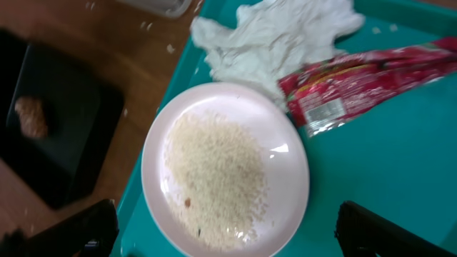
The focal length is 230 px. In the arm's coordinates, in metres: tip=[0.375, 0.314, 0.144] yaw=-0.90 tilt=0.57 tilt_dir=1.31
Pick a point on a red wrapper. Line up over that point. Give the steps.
Red wrapper: at (340, 86)
Where the gripper would land: (279, 166)
Gap right in the image ≈ 0.054 m
Gap up in the image ≈ 0.072 m
Image right, in the arm's axes = (cos(yaw), sin(yaw)) = (cos(-0.90), sin(-0.90)) = (0.622, -0.783)
Image up, in the arm's axes = (-sin(yaw), cos(yaw)) = (0.783, 0.622)
Move = gap right · image right + gap up · image up = 0.054 · (0.622, -0.783) + 0.072 · (0.783, 0.622) = (0.090, 0.003) m
Target = tip + move = (0.375, 0.314) + (0.090, 0.003) = (0.465, 0.317) m
Distance to move = √(0.090² + 0.003²) = 0.090 m
Lined up already (within 0.02 m)? 0.090 ≥ 0.02, so no
